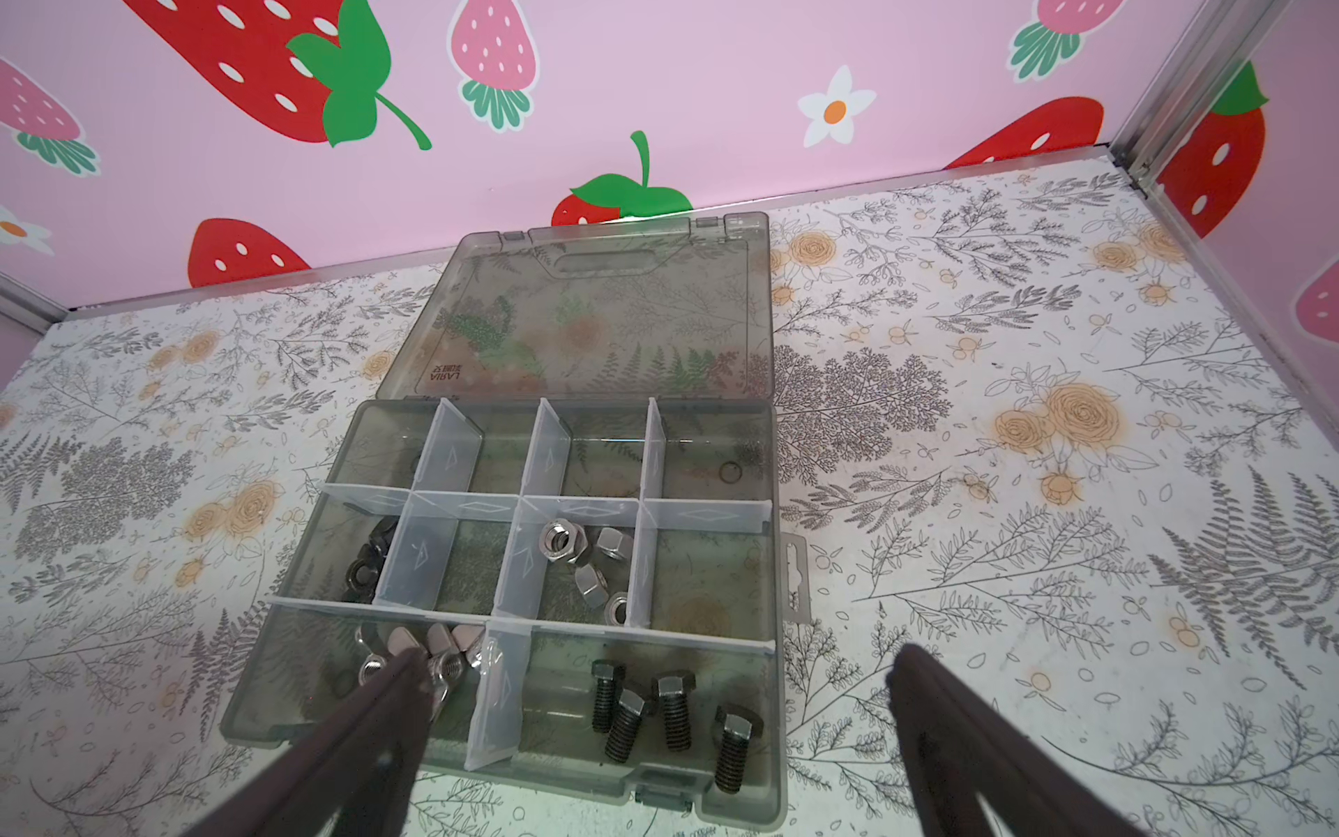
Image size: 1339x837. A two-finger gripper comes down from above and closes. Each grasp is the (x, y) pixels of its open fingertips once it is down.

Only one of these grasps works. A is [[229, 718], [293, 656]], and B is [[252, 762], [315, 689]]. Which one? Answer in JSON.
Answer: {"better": "B", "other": "finger_hits_object"}

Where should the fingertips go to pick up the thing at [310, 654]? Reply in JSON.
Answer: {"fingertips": [[283, 768], [311, 591]]}

